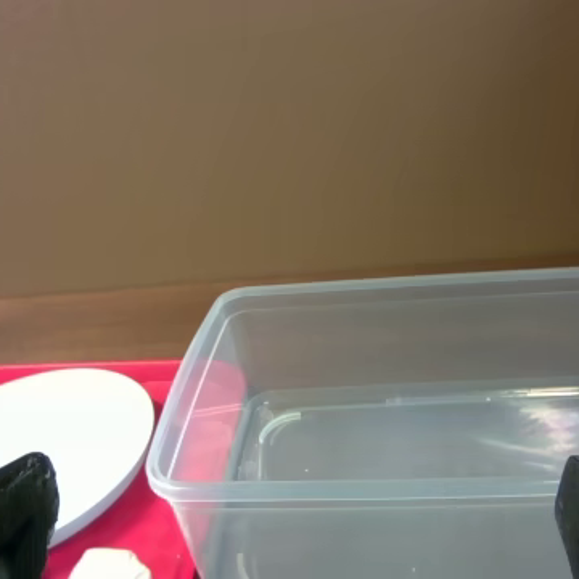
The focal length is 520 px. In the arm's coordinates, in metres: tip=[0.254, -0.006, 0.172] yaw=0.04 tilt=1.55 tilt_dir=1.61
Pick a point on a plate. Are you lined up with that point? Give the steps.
Plate: at (8, 443)
Where the gripper would land if lowered straight down: below the image
Error right in the image ≈ -0.237 m
Error up in the image ≈ 0.226 m
Image right, in the arm's axes = (cos(yaw), sin(yaw)) = (cos(0.04), sin(0.04)) = (0.999, 0.040)
Image up, in the arm's axes = (-sin(yaw), cos(yaw)) = (-0.040, 0.999)
Move = error right × image right + error up × image up = -0.237 × (0.999, 0.040) + 0.226 × (-0.040, 0.999) = (-0.246, 0.216) m
Goal = tip + move = (0.254, -0.006) + (-0.246, 0.216) = (0.008, 0.210) m
Distance to move = √((-0.246)² + 0.216²) = 0.327 m
Lined up (within 0.02 m)? 0.327 ≥ 0.02, so no
